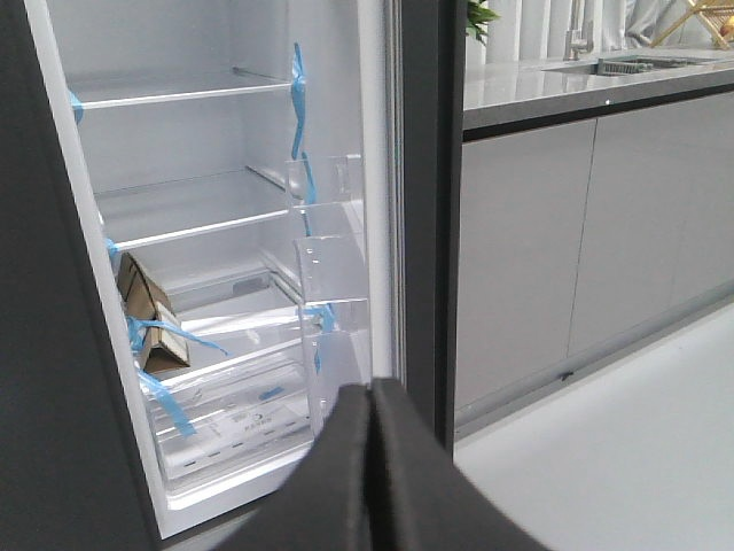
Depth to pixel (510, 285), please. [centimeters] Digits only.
130.7
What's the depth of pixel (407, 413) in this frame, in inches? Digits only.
3.8
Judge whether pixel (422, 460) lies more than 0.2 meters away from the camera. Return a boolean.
False
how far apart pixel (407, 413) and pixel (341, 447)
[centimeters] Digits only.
1.5
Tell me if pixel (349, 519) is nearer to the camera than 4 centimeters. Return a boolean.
False
